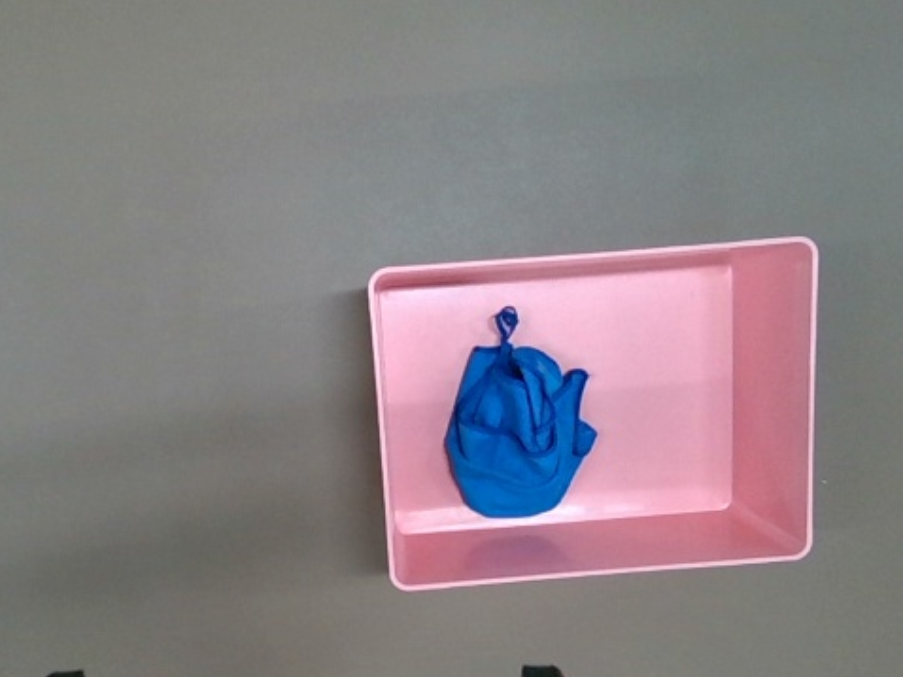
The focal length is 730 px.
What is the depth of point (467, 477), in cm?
63.0
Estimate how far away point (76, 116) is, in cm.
58.8
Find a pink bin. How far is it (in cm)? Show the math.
Pixel: (692, 337)
Edges: (380, 430), (812, 398)
Span in pixels = sqrt((812 - 380)^2 + (430 - 398)^2) = 433 px
Real span ≈ 33.3 cm
Distance from the camera = focal length * real span / span in pixels = 730 * 33.3 / 433 = 56.1 cm
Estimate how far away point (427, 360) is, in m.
0.622
